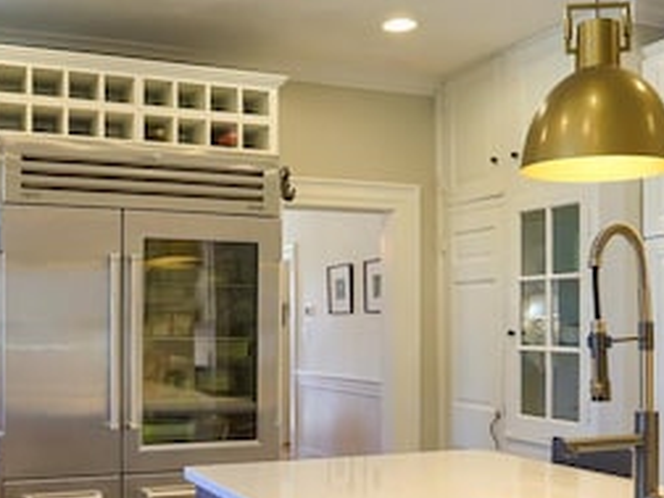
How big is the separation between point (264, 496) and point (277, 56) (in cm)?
286

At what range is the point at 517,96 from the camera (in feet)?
14.4

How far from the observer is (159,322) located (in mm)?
3636

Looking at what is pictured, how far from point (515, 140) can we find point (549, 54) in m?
0.40

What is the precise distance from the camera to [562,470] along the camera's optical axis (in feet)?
8.29

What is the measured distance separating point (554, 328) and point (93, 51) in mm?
2456

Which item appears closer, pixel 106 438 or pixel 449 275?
pixel 106 438

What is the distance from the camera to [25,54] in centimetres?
353

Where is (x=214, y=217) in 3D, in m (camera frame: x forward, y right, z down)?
(3.74, -0.50, -0.13)

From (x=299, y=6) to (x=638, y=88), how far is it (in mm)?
2138

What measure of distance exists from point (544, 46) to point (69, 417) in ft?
8.74

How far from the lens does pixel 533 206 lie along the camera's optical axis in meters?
4.24

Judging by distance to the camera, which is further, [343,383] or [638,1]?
[343,383]

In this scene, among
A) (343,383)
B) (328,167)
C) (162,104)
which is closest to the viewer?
(162,104)

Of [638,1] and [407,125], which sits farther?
[407,125]

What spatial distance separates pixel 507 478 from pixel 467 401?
87.5 inches

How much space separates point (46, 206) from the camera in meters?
3.40

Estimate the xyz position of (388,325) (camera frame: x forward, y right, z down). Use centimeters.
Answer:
(476, 29, 42)

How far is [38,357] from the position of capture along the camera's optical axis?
334 cm

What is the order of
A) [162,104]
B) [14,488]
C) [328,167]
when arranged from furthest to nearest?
[328,167], [162,104], [14,488]

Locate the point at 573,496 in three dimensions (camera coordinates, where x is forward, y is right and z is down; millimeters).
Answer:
(2138, 572, 599)

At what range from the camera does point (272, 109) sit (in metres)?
4.04

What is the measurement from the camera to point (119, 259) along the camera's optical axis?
3518mm
